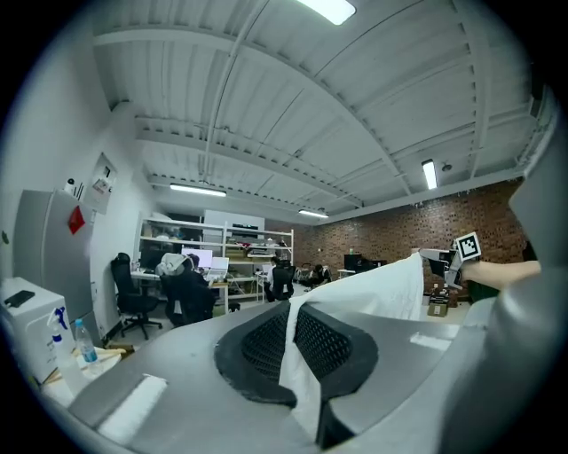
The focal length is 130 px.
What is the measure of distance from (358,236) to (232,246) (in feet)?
12.081

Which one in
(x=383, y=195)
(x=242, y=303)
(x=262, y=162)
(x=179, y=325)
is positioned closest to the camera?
(x=179, y=325)

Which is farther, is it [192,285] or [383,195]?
[383,195]

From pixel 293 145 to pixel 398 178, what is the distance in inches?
88.53

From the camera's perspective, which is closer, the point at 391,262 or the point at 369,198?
the point at 391,262

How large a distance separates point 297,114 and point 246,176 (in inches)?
70.37

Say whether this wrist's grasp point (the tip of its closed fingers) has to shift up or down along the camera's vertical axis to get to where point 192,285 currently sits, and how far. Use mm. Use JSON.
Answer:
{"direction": "down", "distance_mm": 566}

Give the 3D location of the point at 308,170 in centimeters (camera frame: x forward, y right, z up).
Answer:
(254.9, 42.6, 120.0)

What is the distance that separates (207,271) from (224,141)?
7.625 feet

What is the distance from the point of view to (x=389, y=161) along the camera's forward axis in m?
1.753

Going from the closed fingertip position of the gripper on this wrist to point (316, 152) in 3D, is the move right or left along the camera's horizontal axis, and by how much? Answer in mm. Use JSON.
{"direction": "right", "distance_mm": 478}

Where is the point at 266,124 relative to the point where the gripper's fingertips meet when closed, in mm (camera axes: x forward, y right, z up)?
(1386, -280, 1456)

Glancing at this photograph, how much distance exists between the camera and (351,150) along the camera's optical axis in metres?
1.881

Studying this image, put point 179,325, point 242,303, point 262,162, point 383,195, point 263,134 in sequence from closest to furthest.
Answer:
1. point 179,325
2. point 263,134
3. point 262,162
4. point 242,303
5. point 383,195

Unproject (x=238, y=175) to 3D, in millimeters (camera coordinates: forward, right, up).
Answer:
(2693, -1061, 1197)

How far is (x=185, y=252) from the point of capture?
7.335 feet

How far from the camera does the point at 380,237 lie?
11.104ft

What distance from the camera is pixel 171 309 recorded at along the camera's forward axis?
1137 millimetres

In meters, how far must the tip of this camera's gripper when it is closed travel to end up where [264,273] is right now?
3.174

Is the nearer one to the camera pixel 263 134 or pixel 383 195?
pixel 263 134

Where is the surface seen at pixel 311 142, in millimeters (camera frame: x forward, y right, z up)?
(1798, 374, 1332)

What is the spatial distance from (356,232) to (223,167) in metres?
4.111

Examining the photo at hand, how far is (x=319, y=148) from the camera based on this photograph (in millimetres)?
1919

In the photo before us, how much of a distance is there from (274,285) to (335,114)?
9.537 feet

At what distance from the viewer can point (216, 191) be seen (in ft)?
8.251

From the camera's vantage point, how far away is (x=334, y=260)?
4.603 metres

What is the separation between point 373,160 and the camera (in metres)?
2.049
